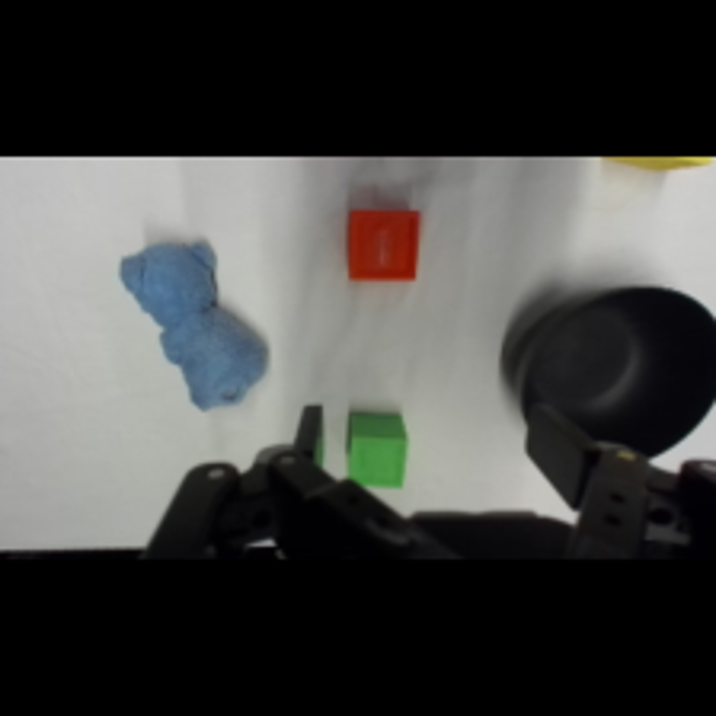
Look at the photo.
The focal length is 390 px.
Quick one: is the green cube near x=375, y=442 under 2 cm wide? No.
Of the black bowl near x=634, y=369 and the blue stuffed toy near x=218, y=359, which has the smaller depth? Pretty sure it's the blue stuffed toy.
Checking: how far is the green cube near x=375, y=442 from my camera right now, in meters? Around 0.377 m.
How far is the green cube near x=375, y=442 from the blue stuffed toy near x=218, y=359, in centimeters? Approximately 16.5 cm.
